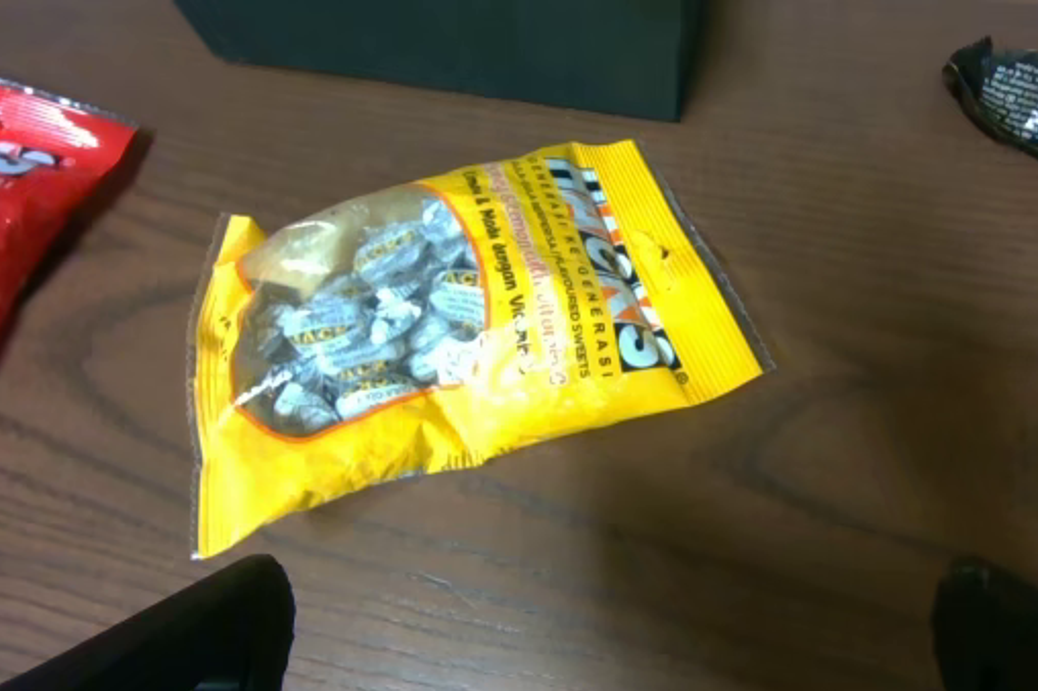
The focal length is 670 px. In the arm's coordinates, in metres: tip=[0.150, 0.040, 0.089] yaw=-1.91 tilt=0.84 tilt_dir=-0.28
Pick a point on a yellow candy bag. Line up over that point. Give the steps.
Yellow candy bag: pixel (495, 309)
Going straight down, the gripper lands at: (631, 632)
Error right in the picture: about -0.037 m
Error up in the picture: about 0.083 m
Picture right, in the arm's axes = (cos(yaw), sin(yaw)) = (cos(-1.91), sin(-1.91)) = (-0.333, -0.943)
Picture up, in the arm's axes = (-sin(yaw), cos(yaw)) = (0.943, -0.333)
Move = error right * picture right + error up * picture up = -0.037 * (-0.333, -0.943) + 0.083 * (0.943, -0.333) = (0.091, 0.007) m
New position = tip + move = (0.150, 0.040) + (0.091, 0.007) = (0.241, 0.047) m
Distance to move = sqrt(0.091^2 + 0.007^2) = 0.091 m
Lined up to begin with (within 0.02 m)? 0.091 >= 0.02, so no
